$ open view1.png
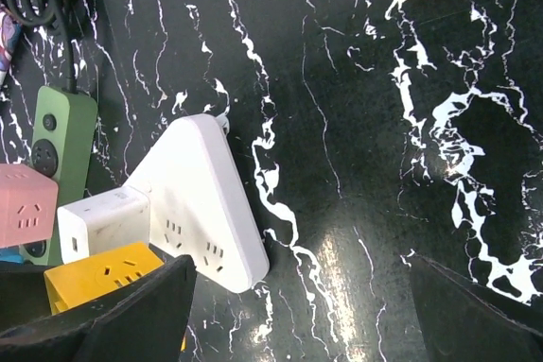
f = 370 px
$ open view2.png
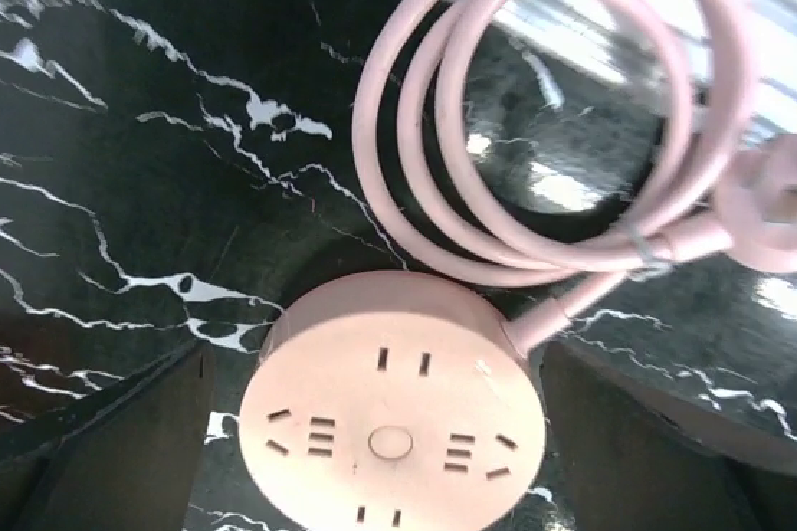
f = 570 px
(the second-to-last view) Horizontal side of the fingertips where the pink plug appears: left
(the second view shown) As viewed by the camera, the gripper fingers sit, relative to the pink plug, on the left.
